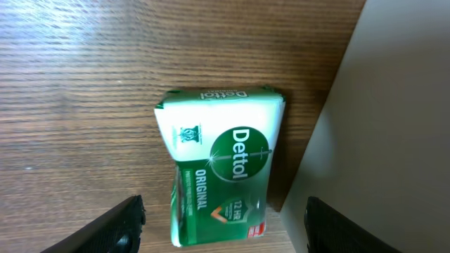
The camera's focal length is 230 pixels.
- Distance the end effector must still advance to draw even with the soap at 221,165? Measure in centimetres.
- 1.5cm
